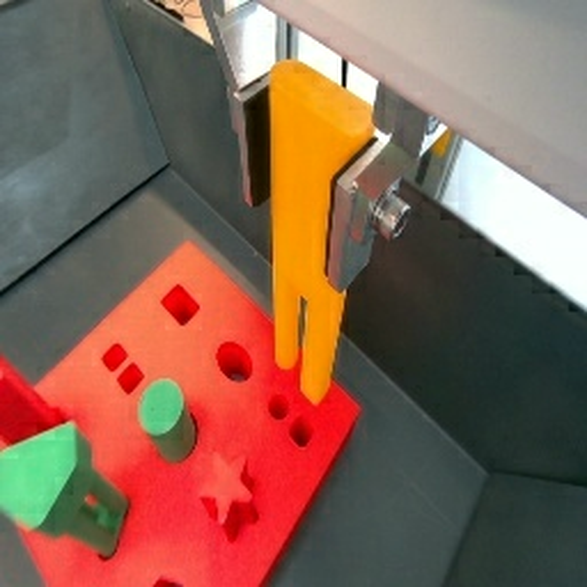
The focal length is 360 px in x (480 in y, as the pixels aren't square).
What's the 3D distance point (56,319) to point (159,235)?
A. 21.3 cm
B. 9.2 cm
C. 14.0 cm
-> C
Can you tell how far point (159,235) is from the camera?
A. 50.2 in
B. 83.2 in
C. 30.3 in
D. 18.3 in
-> D
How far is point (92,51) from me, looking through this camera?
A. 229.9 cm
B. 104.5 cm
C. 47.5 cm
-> C
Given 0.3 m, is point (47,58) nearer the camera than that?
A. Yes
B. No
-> B
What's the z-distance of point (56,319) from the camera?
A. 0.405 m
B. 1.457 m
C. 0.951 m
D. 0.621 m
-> A
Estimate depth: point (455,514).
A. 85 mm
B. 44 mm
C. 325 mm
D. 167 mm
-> C
